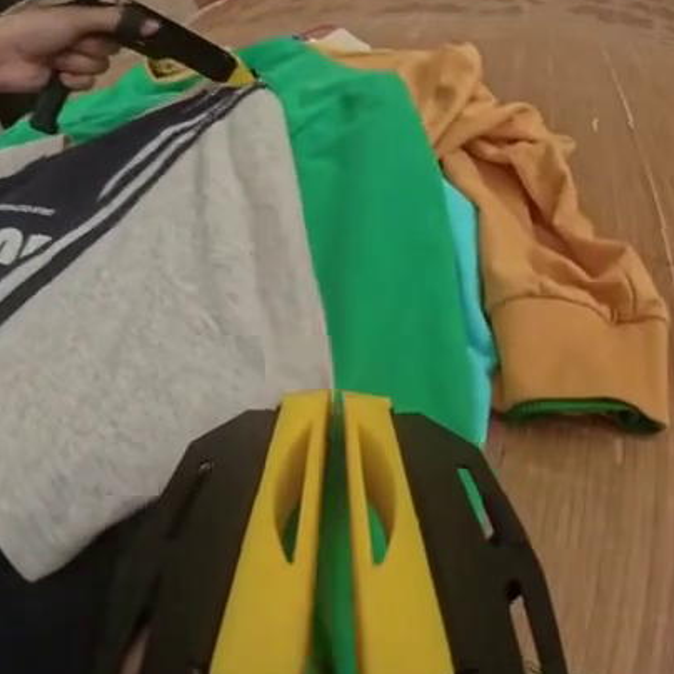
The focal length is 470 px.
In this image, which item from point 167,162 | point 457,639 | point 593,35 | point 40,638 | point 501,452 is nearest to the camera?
point 457,639

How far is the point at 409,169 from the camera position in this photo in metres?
0.25

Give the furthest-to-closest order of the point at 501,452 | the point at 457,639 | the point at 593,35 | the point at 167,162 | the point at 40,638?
the point at 593,35
the point at 167,162
the point at 501,452
the point at 40,638
the point at 457,639

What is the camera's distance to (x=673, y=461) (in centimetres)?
18.5

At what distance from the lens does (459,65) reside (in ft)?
1.12

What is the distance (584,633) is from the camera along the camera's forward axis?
144 millimetres

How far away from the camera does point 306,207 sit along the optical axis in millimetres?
255

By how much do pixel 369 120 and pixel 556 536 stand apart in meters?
0.25

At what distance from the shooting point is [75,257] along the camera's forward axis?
239mm

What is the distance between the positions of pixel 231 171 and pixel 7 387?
163 mm

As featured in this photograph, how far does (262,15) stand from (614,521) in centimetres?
128.6

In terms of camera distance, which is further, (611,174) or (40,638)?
(611,174)

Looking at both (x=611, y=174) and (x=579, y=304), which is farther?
(x=611, y=174)

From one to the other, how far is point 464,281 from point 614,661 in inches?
7.30

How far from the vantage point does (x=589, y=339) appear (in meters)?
0.21

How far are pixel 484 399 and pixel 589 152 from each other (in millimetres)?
302

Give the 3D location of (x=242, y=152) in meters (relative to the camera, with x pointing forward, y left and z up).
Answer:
(0.257, 0.053, 0.107)

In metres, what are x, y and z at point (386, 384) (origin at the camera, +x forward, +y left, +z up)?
(0.192, -0.020, -0.019)

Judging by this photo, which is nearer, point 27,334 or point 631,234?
point 27,334

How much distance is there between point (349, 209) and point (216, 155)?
9.0cm

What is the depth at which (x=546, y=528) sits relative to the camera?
0.576ft

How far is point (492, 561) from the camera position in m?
0.07

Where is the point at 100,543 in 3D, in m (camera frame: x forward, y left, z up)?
(0.148, 0.088, -0.074)
